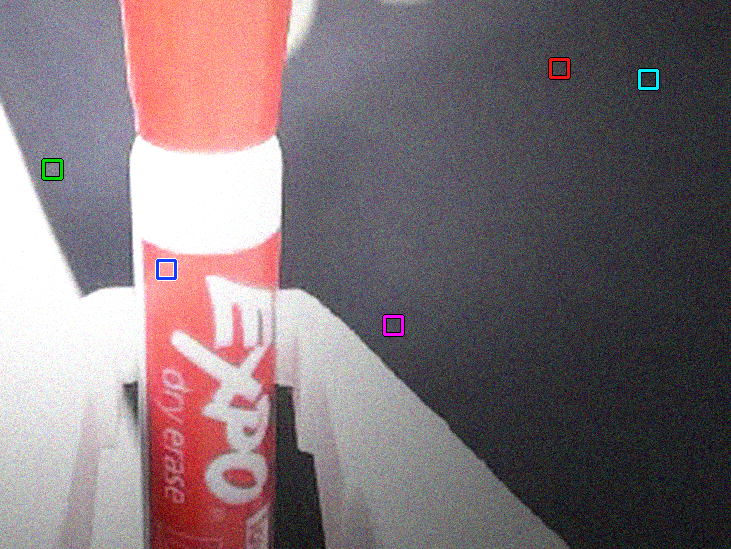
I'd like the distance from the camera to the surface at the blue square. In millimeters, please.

99 mm

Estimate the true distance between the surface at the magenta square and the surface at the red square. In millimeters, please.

76 mm

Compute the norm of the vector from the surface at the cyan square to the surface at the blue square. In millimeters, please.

125 mm

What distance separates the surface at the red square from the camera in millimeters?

168 mm

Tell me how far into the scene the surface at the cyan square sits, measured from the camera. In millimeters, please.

169 mm

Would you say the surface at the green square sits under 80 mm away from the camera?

no

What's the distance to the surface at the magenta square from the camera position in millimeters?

190 mm

